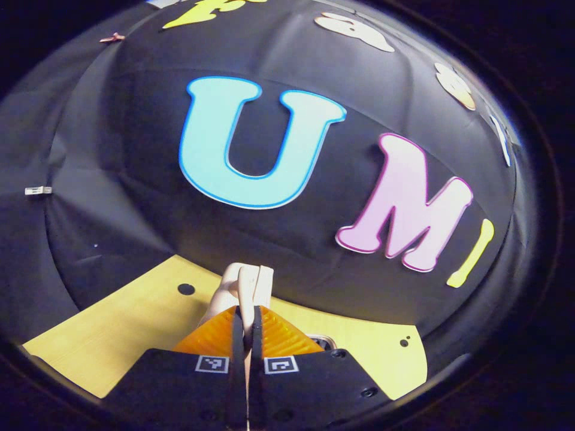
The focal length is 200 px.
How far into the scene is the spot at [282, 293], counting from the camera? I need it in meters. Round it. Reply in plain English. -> Along the camera's viewing axis, the spot at [282, 293] is 0.53 m out.
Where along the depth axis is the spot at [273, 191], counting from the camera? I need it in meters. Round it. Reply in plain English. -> The distance from the camera to the spot at [273, 191] is 0.37 m.
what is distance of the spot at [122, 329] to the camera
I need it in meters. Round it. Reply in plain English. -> The spot at [122, 329] appears at a camera distance of 0.24 m.
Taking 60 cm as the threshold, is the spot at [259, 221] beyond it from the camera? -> nope
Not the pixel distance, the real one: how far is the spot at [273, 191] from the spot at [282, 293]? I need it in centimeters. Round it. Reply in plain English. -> Between the spot at [273, 191] and the spot at [282, 293], the distance is 35 cm.
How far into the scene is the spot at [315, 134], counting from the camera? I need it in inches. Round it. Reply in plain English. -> The distance between the lens and the spot at [315, 134] is 13 in.
